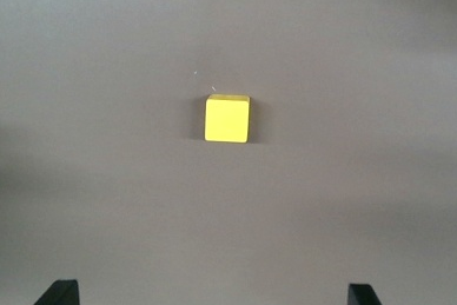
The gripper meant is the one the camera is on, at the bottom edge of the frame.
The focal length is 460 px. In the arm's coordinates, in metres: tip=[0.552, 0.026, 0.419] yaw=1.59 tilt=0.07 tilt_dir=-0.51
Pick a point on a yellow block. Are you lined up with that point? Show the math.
Yellow block: pixel (227, 112)
Spot straight below the gripper: (246, 124)
Offset right in the image ≈ -0.021 m
Offset up in the image ≈ 0.014 m
Image right, in the arm's axes = (cos(yaw), sin(yaw)) = (cos(1.59), sin(1.59)) = (-0.019, 1.000)
Image up, in the arm's axes = (-sin(yaw), cos(yaw)) = (-1.000, -0.019)
Move = offset right × image right + offset up × image up = -0.021 × (-0.019, 1.000) + 0.014 × (-1.000, -0.019) = (-0.014, -0.021) m
Goal = tip + move = (0.552, 0.026) + (-0.014, -0.021) = (0.538, 0.005) m
Length of the move = √((-0.014)² + (-0.021)²) = 0.025 m
Lined up (within 0.02 m)? 0.025 ≥ 0.02, so no
